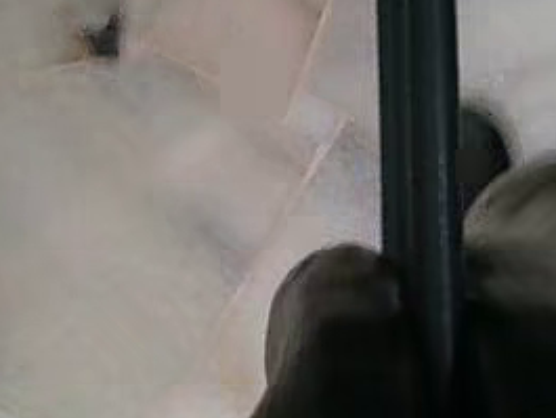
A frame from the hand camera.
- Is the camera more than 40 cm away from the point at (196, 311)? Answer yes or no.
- yes
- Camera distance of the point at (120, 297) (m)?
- Depth: 0.67 m.
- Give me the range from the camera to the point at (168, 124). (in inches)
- 25 in or so.
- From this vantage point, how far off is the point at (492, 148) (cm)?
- Close to 61 cm.
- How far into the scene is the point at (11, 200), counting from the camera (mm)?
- About 671 mm from the camera.
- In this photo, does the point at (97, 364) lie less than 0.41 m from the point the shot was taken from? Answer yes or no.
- no
